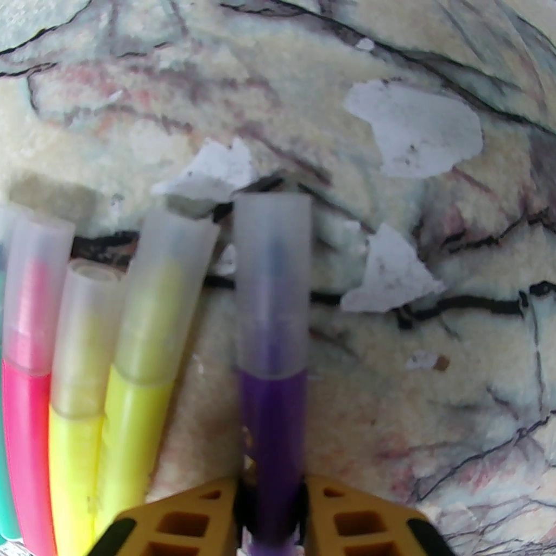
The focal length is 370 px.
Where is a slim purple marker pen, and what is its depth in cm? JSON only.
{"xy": [272, 222], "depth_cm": 6.8}
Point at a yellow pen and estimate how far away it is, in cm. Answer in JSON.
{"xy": [169, 265], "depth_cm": 7.1}
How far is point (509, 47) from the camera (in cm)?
7.0
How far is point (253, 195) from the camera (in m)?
0.069
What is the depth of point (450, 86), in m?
0.073
